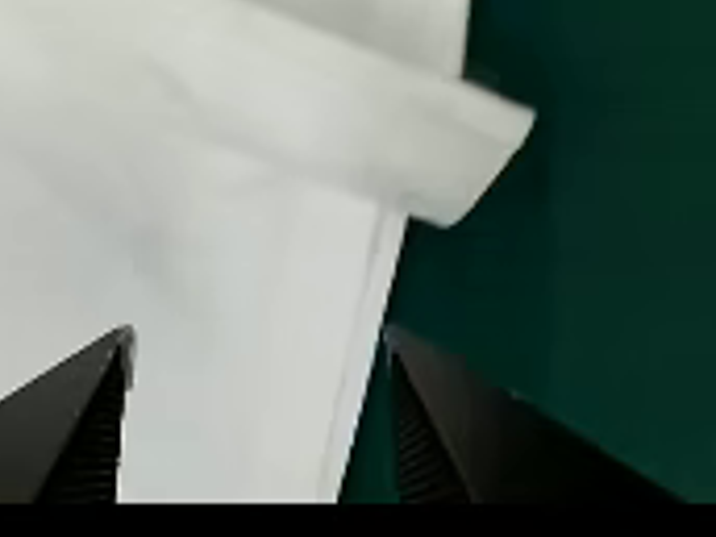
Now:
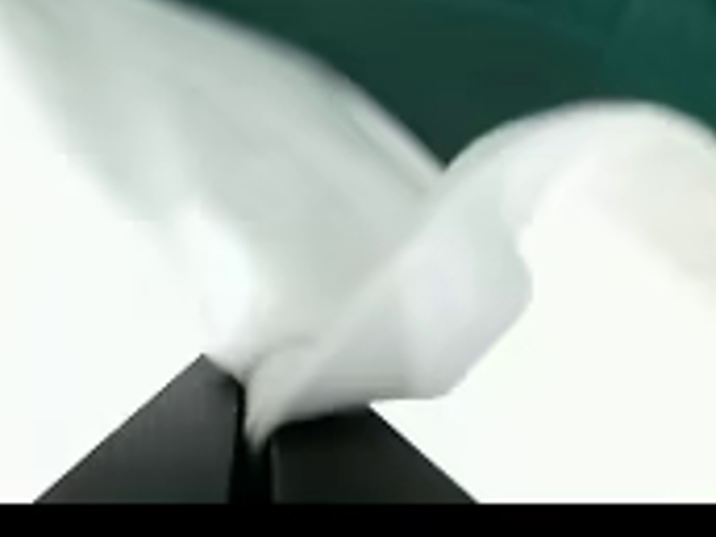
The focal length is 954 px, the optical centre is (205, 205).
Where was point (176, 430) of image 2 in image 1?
on the gripper
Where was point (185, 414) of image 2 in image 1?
on the gripper
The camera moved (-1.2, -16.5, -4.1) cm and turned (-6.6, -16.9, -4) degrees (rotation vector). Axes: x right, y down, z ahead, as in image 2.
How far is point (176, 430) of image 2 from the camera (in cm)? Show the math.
In image 1: it moves with the camera, so can't triangulate
Depth ≈ 12.2 cm
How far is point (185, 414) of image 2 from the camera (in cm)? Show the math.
In image 1: it moves with the camera, so can't triangulate
Depth ≈ 12.8 cm
